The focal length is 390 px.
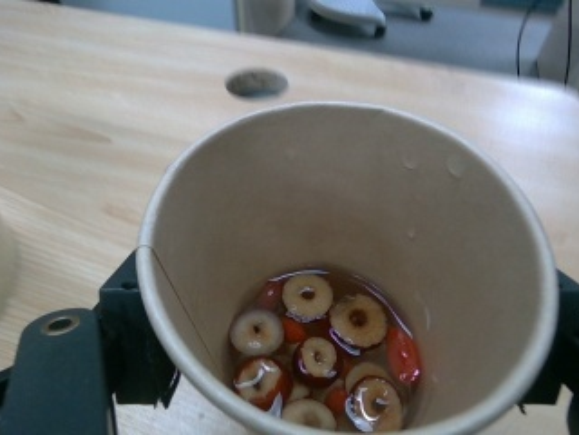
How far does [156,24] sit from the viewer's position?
0.389 m

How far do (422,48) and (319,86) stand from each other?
163.1 centimetres

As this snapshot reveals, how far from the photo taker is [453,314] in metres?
0.094

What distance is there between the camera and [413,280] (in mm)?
116

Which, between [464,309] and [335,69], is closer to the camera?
[464,309]

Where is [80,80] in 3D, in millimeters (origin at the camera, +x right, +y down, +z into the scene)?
(-167, -109, 311)

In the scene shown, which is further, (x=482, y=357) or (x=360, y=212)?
(x=360, y=212)

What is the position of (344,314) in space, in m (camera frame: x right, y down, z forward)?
(0.018, 0.031, 0.125)

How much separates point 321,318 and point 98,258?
0.124m

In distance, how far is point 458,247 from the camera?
0.092 m

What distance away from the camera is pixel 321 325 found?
125 mm

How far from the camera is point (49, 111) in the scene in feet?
0.921

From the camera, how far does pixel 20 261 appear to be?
0.190m

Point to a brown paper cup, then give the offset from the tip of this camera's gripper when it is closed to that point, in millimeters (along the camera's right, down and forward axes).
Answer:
[348, 261], offset (13, 9, 29)

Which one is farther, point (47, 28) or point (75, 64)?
point (47, 28)

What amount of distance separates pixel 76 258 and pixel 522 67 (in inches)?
73.04

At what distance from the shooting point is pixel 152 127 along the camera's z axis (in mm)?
270
